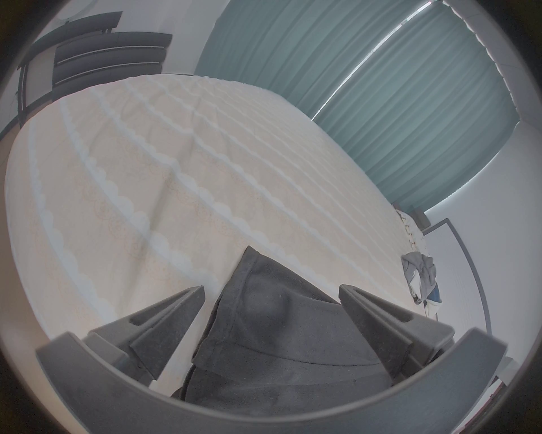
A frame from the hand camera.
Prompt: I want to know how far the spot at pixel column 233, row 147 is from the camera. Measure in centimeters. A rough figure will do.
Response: roughly 25 centimeters

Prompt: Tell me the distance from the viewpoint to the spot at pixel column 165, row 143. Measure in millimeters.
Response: roughly 170 millimeters

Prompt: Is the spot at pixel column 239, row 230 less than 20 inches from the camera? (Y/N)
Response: Y

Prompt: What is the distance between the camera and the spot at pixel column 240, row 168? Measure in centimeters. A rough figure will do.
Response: roughly 23 centimeters

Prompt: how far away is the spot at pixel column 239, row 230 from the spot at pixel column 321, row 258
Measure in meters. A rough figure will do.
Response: roughly 0.14 meters

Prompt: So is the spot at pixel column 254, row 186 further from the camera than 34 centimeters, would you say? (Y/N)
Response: N

